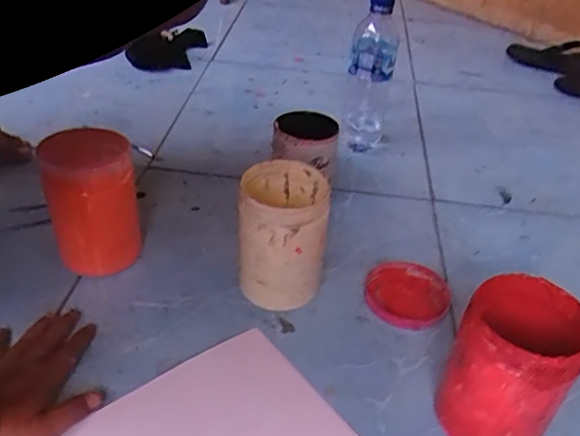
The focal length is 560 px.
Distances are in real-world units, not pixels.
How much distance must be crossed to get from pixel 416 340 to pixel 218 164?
39.7 cm

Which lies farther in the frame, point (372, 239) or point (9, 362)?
point (372, 239)

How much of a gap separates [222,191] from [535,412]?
0.480 metres

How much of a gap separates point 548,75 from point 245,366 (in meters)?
0.931

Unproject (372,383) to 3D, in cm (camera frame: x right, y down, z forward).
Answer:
(7.7, 15.5, 52.3)

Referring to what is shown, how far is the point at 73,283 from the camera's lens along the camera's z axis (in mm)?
592

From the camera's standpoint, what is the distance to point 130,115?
883mm

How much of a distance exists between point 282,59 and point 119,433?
2.786 feet

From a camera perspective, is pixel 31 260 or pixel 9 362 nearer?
pixel 9 362

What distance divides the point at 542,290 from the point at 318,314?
0.227m

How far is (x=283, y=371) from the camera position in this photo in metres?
0.518

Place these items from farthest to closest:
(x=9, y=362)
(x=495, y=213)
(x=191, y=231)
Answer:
(x=495, y=213), (x=191, y=231), (x=9, y=362)

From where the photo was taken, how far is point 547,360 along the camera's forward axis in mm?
385

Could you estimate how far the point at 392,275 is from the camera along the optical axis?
0.620 m

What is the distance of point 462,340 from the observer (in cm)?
44.4

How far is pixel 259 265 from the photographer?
21.45 inches

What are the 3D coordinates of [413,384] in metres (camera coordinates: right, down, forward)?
(0.117, 0.158, 0.530)

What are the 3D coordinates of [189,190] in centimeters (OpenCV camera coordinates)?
(-13.5, -3.8, 75.1)

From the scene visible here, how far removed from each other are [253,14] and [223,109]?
0.465m

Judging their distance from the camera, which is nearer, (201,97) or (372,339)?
(372,339)

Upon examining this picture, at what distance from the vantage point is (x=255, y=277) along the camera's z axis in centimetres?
55.7

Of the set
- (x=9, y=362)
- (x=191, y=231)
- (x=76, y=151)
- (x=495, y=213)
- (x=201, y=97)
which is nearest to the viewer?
(x=9, y=362)

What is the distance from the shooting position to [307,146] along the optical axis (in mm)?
698
